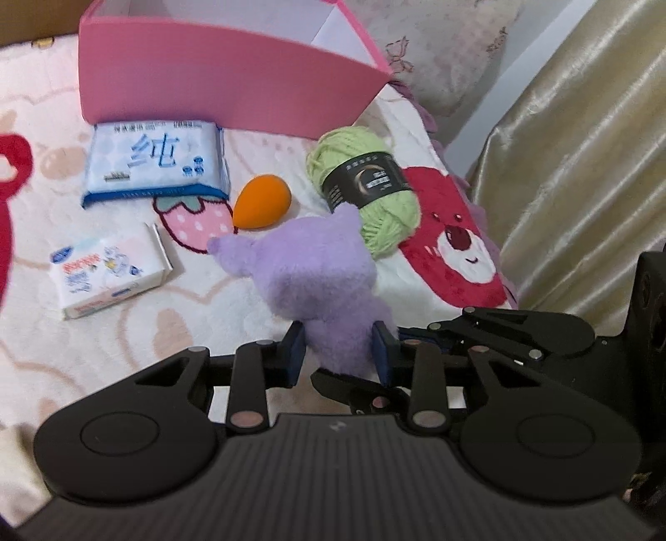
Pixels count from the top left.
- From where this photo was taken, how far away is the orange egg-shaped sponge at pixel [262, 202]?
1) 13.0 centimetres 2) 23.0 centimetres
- 2
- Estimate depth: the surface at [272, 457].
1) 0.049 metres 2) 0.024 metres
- 1
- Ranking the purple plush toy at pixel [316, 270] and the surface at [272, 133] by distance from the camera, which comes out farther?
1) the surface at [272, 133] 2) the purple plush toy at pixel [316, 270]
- 1
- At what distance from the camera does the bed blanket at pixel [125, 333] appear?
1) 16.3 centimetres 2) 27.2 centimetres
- 1
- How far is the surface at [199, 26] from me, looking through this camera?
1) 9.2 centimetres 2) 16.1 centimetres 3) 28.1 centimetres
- 2
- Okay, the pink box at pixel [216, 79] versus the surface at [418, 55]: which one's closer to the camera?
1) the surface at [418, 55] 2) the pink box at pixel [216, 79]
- 2
